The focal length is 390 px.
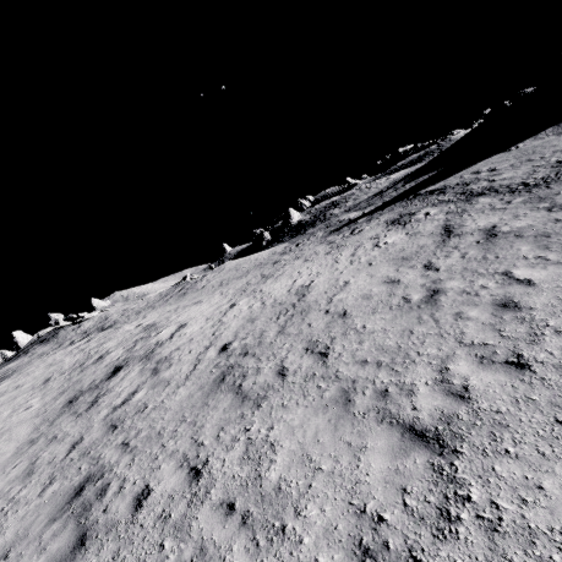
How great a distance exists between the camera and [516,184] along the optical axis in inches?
712

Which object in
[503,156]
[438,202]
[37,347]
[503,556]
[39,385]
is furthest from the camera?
[37,347]

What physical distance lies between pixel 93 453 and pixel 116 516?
295 centimetres

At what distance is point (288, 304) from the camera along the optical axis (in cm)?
1465

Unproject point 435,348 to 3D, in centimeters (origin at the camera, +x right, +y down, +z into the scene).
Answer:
(306, 138, 800)

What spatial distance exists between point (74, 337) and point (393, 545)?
1384 inches

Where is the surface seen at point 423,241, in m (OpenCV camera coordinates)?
(5.33, -1.42, 15.44)

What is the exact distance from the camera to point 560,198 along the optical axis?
13.7 metres

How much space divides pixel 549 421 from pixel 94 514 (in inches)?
296

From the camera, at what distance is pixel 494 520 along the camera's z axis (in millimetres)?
4298

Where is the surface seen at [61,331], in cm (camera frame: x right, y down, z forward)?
(-2367, 548, 4035)

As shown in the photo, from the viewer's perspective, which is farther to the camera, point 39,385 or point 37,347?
point 37,347

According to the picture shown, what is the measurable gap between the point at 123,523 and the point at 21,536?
2444mm

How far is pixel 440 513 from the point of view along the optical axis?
458 centimetres

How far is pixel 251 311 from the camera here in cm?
1578

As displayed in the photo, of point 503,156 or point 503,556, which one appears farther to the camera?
point 503,156

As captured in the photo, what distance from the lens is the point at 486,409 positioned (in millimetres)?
5923

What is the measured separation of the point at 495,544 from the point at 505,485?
0.80 meters

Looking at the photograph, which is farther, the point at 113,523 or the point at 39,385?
the point at 39,385

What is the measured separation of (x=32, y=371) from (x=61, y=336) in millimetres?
19045

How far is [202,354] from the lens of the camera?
1298 cm

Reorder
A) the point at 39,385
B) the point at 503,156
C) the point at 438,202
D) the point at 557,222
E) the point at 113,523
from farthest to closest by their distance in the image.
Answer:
the point at 503,156 > the point at 438,202 > the point at 39,385 > the point at 557,222 > the point at 113,523

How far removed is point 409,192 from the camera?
3059cm
